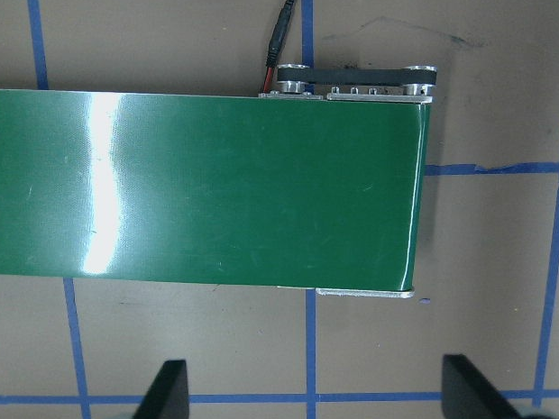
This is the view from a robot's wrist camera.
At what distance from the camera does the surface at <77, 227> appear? The surface at <77, 227> is at a depth of 0.336 m.
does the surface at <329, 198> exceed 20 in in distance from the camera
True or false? false
